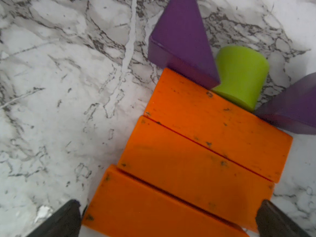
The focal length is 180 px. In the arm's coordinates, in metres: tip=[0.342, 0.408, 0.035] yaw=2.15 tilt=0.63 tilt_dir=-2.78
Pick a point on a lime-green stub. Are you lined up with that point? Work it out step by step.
Lime-green stub: pixel (241, 75)
Going straight down, the gripper lands at: (171, 212)
Gap right in the picture ≈ 0.041 m
Gap up in the picture ≈ 0.071 m
Picture right, in the arm's axes = (cos(yaw), sin(yaw)) = (cos(2.15), sin(2.15)) = (-0.547, 0.837)
Picture up, in the arm's axes = (-sin(yaw), cos(yaw)) = (-0.837, -0.547)
Move = gap right × picture right + gap up × picture up = 0.041 × (-0.547, 0.837) + 0.071 × (-0.837, -0.547) = (-0.082, -0.005) m
Target = tip + move = (0.342, 0.408) + (-0.082, -0.005) = (0.260, 0.403) m
Distance to move = √((-0.082)² + (-0.005)²) = 0.082 m
Lined up (within 0.02 m)? 0.082 ≥ 0.02, so no
